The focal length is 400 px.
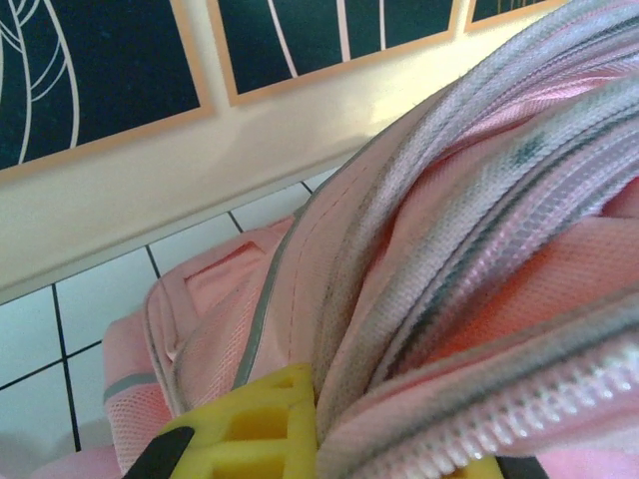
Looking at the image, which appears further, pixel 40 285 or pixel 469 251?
pixel 40 285

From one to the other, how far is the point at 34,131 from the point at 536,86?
1.359 feet

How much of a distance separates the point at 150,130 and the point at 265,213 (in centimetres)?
15.1

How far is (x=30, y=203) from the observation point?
1.283 feet

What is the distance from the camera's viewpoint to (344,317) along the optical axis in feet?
0.261

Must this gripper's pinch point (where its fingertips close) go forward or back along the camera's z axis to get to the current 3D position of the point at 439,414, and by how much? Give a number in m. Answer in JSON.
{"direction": "back", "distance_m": 0.041}

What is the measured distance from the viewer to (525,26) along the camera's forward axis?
1.959ft

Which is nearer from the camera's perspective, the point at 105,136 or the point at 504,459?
the point at 504,459

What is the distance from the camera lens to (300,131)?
50.4cm

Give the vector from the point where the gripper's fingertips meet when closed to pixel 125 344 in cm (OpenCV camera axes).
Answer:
(-16.7, 5.4, 24.3)

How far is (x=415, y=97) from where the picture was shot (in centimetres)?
57.1

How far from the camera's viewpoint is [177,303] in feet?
1.184

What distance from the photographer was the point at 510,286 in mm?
67

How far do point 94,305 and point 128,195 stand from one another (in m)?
0.126

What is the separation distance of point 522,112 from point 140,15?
369mm

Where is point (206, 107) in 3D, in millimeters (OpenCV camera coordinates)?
(-120, -145, 425)

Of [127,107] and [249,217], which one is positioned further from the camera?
[249,217]

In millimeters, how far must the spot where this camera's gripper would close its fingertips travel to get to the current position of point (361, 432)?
39

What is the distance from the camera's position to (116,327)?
356 millimetres

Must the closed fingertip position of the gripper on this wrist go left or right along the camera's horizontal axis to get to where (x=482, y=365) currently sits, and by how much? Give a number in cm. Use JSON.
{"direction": "right", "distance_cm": 2.1}

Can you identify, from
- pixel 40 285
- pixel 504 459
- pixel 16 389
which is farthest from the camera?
pixel 40 285

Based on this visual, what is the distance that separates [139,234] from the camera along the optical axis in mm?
463

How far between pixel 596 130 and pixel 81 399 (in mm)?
389

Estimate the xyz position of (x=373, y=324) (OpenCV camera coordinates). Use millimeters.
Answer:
(10, 14, 68)

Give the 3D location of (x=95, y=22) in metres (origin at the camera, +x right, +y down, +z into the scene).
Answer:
(-0.188, -0.185, 0.330)

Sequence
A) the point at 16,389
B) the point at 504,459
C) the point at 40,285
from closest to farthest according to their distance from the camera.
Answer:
the point at 504,459, the point at 16,389, the point at 40,285
